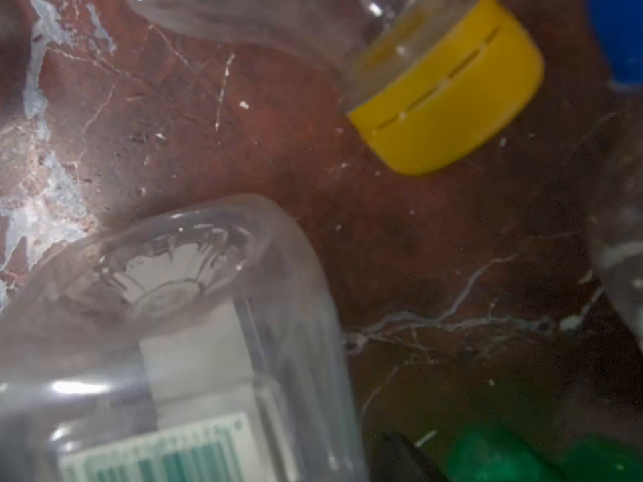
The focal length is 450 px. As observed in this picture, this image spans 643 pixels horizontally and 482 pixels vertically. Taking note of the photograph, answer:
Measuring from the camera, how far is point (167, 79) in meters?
0.108

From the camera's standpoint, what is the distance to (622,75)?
0.325 feet

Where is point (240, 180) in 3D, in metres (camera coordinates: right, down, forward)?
(-0.022, -0.015, 0.118)

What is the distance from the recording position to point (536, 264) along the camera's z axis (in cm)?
13.7

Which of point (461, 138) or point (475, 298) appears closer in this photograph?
point (461, 138)

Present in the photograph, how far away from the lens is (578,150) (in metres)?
0.133

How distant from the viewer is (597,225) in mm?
113

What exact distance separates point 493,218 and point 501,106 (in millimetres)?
56

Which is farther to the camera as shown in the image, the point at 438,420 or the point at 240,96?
the point at 438,420

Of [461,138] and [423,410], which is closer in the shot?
[461,138]

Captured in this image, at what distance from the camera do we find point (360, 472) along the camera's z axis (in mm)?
98

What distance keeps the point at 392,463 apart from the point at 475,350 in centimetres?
5.4

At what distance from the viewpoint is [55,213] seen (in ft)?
0.359

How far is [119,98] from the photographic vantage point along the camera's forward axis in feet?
0.350

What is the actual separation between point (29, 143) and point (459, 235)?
117mm

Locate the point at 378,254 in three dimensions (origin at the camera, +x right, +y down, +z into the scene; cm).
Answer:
(1.3, 0.3, 12.9)

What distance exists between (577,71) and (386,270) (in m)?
0.064

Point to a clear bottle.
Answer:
(167, 380)
